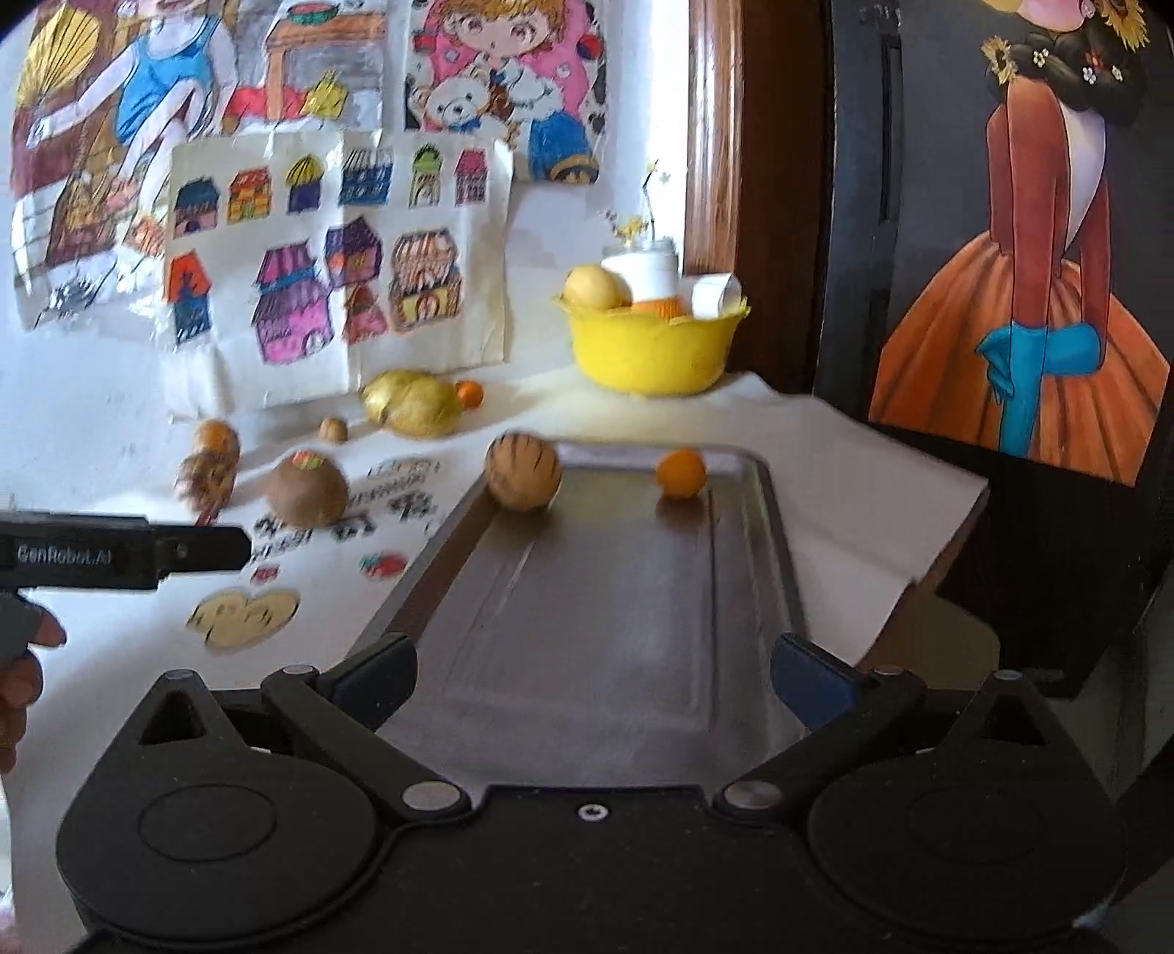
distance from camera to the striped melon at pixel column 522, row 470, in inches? 13.5 in.
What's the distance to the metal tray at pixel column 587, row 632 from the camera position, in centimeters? 26.9 cm.
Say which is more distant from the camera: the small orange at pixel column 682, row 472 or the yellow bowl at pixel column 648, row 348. The yellow bowl.
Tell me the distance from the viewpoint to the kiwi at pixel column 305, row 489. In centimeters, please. 31.9 cm.
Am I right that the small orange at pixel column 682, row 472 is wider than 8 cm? No.
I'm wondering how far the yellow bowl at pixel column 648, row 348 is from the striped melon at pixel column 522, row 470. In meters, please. 0.237 m.
